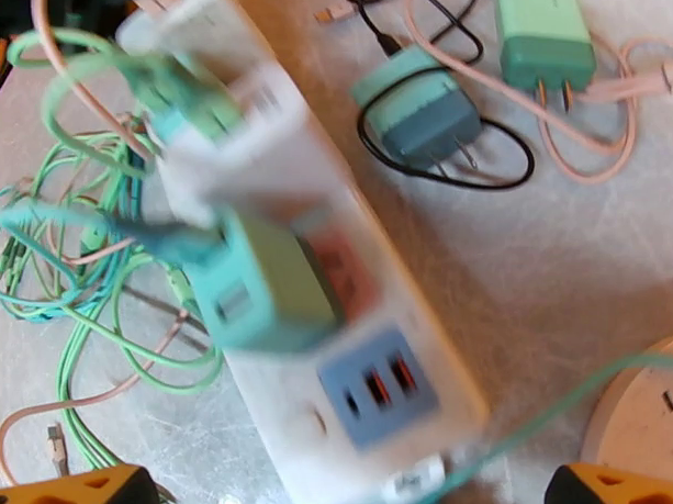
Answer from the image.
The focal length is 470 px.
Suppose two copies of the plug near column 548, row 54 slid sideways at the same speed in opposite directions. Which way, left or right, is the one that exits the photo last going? left
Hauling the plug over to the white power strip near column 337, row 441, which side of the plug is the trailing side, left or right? right
